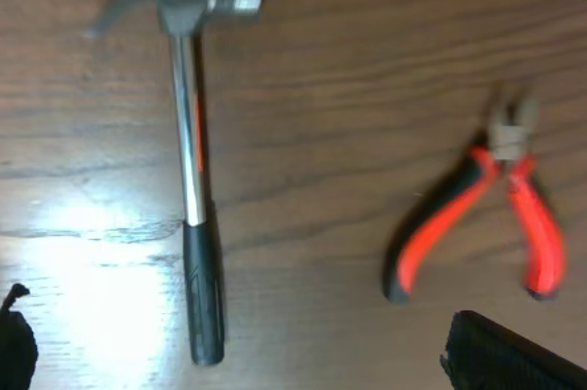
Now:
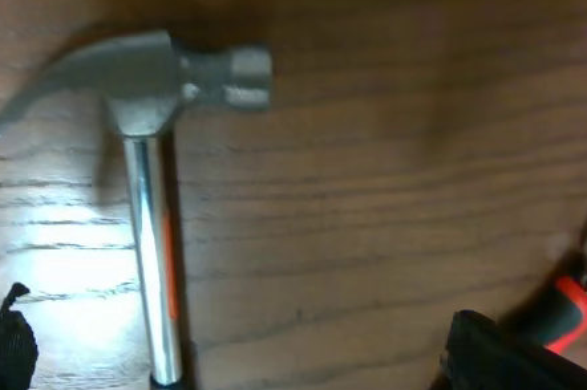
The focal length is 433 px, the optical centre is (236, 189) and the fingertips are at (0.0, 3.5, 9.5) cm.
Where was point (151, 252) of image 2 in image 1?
[186, 126]
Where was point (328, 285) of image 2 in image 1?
[307, 155]
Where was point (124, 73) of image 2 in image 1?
out of view
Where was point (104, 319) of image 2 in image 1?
[151, 182]
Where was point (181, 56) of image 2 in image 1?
out of view
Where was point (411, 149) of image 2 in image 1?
[359, 50]
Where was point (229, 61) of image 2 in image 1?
out of view
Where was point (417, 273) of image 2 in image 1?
[371, 146]
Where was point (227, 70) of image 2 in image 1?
out of view
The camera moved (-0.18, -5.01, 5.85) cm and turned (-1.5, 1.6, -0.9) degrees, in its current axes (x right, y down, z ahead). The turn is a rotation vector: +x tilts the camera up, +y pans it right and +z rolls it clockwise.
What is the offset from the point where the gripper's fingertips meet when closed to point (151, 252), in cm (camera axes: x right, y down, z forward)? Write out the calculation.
In image 1: (186, 126)
Lens distortion: small
Without the rotation = (186, 126) rotated by (1.5, -1.6, 0.9) degrees = (175, 113)
Parallax in y = 113 - 252 = -139 px
Pixels from centre = 113 - 189 = -76 px
Depth = (focal length * move down - pixels from centre * move ahead) / parallax = (433 * (-5.01) - (-76) * 5.85) / (-139) = (-2169.33 - (-444.6)) / (-139) = -1724.73 / (-139) = 12.4 cm
Right of the camera = (x - centre x) * depth / focal length = (151 - 236) * 12.4 / 433 = -2.4 cm
Down from the camera = (y - centre y) * depth / focal length = (252 - 189) * 12.4 / 433 = 1.8 cm
From the fingertips = (right, down, depth) - fingertips = (-2.4, 1.8, 12.4) - (0.0, 3.5, 9.5) = (-2.4, -1.7, 2.9) cm
If I closed now, would that point be between the fingertips? no
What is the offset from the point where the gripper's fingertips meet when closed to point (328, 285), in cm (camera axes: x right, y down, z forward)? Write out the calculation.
In image 1: (307, 155)
Lens distortion: small
Without the rotation = (307, 155) rotated by (1.5, -1.6, 0.9) degrees = (295, 145)
Parallax in y = 145 - 285 = -140 px
Pixels from centre = 145 - 189 = -44 px
Depth = (focal length * move down - pixels from centre * move ahead) / parallax = (433 * (-5.01) - (-44) * 5.85) / (-140) = (-2169.33 - (-257.4)) / (-140) = -1911.93 / (-140) = 13.7 cm
Right of the camera = (x - centre x) * depth / focal length = (328 - 236) * 13.7 / 433 = 2.9 cm
Down from the camera = (y - centre y) * depth / focal length = (285 - 189) * 13.7 / 433 = 3.0 cm
From the fingertips = (right, down, depth) - fingertips = (2.9, 3.0, 13.7) - (0.0, 3.5, 9.5) = (2.9, -0.5, 4.2) cm
If I closed now, would that point be between the fingertips? no
